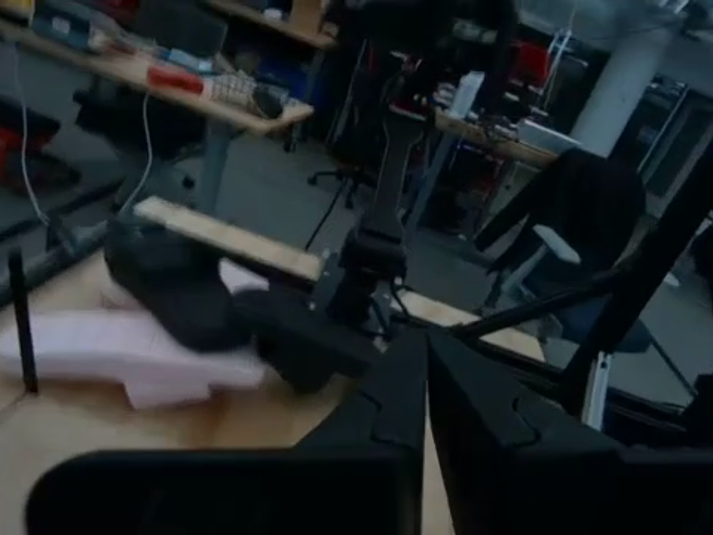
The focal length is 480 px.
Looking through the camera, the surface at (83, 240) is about twenty-seven inches away.
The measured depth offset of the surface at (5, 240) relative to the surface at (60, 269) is fifty-seven inches.
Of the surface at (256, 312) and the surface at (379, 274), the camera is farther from the surface at (379, 274).
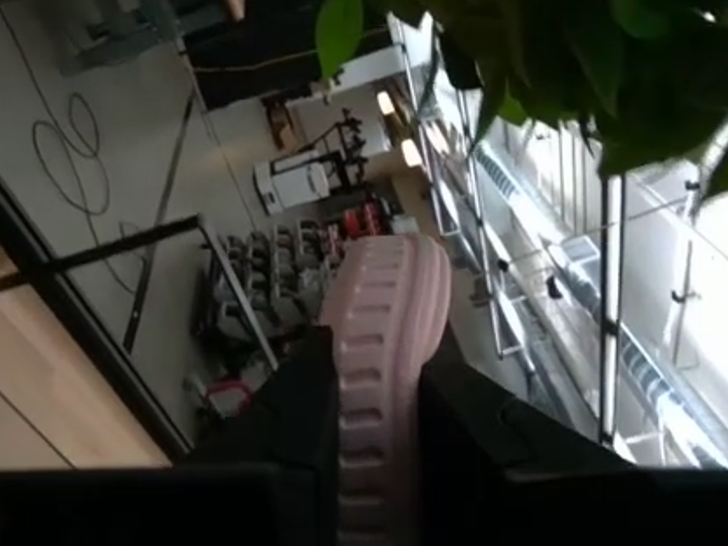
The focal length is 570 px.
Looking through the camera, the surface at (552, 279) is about one hundred ninety inches away.
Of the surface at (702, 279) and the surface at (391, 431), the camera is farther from the surface at (702, 279).
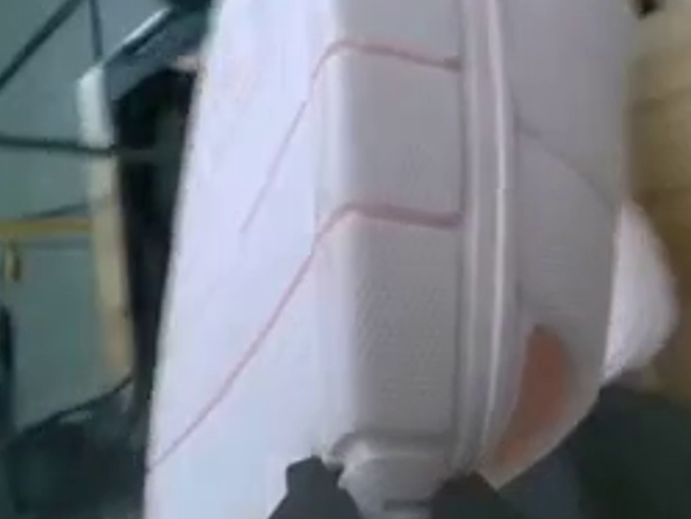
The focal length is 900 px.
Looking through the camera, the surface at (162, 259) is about thirty-two inches away.
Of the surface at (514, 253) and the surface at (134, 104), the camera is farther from the surface at (134, 104).
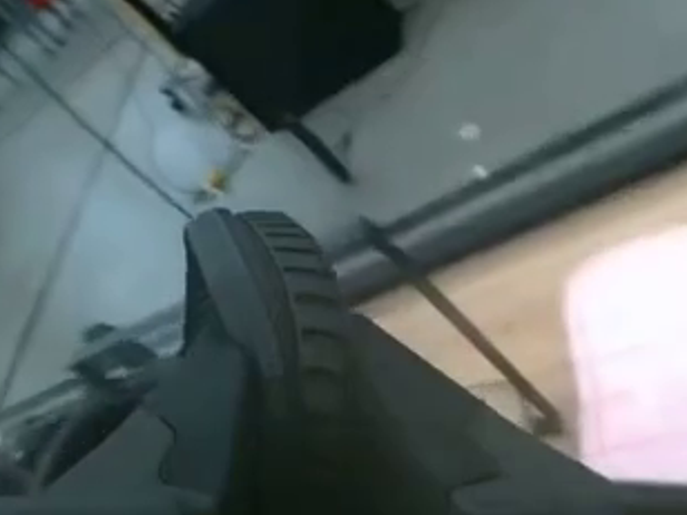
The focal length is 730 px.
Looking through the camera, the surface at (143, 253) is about one hundred fourteen inches away.
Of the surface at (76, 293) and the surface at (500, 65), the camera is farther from the surface at (76, 293).
